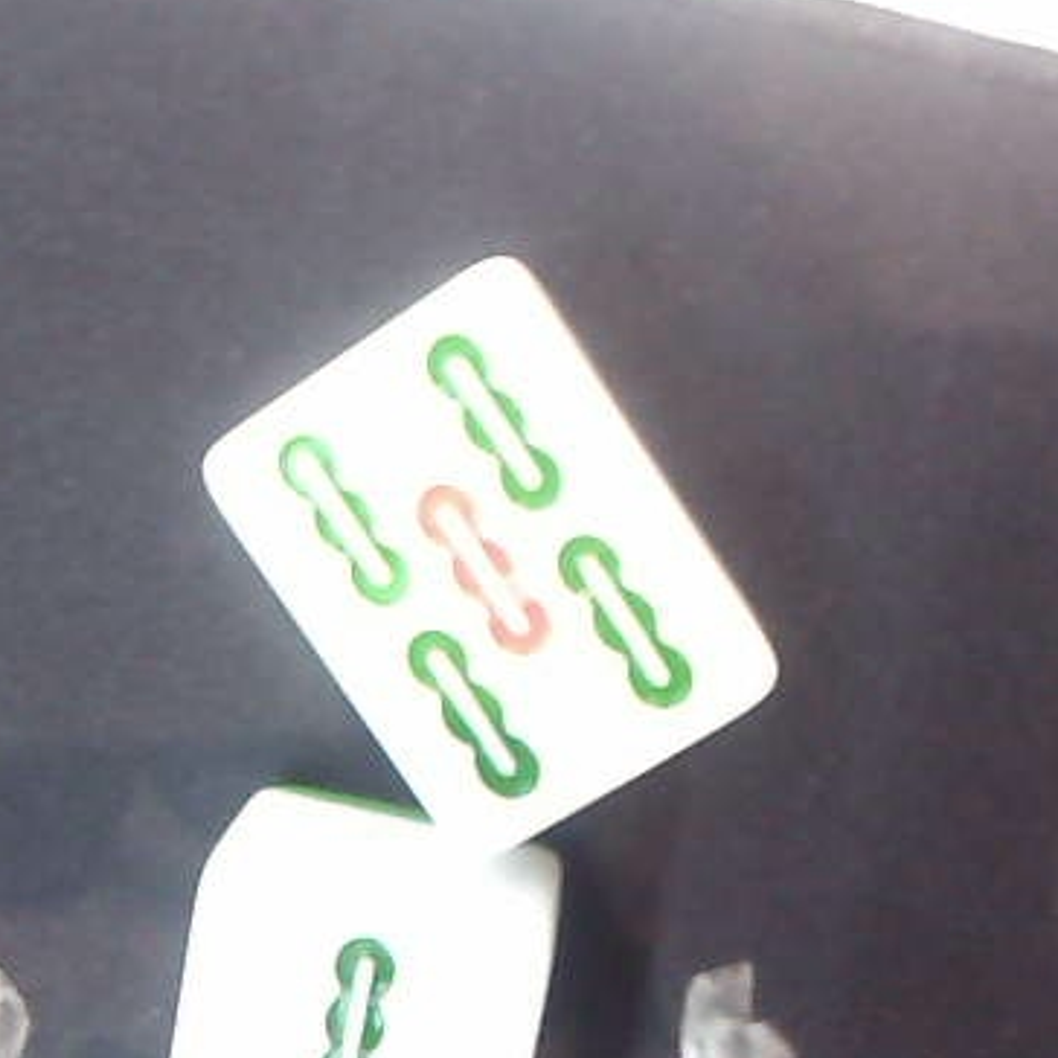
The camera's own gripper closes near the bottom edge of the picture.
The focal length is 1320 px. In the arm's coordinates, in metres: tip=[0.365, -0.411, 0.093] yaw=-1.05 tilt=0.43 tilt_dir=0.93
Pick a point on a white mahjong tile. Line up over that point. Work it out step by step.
White mahjong tile: pixel (451, 507)
Going straight down, the gripper lands at: (408, 906)
Error right in the image: about 0.003 m
Error up in the image: about 0.037 m
Image right, in the arm's axes = (cos(yaw), sin(yaw)) = (cos(-1.05), sin(-1.05)) = (0.498, -0.867)
Image up, in the arm's axes = (-sin(yaw), cos(yaw)) = (0.867, 0.498)
Move = error right * image right + error up * image up = 0.003 * (0.498, -0.867) + 0.037 * (0.867, 0.498) = (0.034, 0.016) m
Goal = tip + move = (0.365, -0.411) + (0.034, 0.016) = (0.399, -0.395) m
Length of the move = sqrt(0.034^2 + 0.016^2) = 0.038 m
Lined up to begin with (within 0.02 m)? 0.038 >= 0.02, so no
